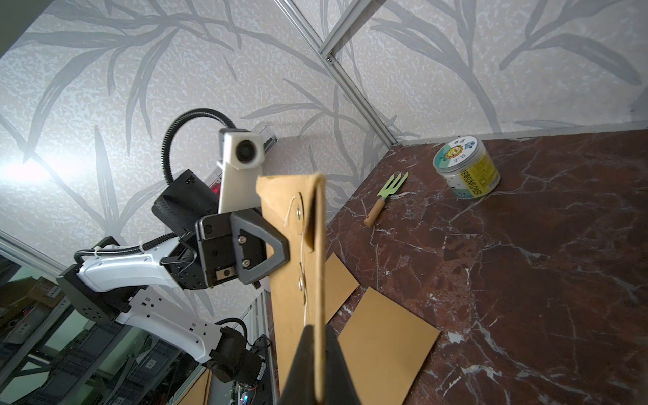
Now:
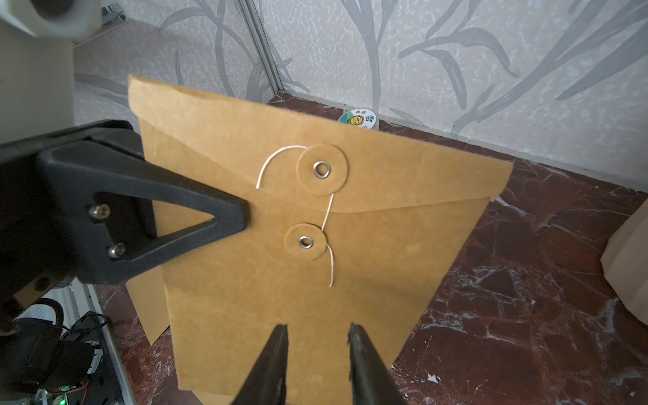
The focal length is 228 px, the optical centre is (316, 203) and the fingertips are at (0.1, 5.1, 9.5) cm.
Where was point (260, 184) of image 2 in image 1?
[287, 224]
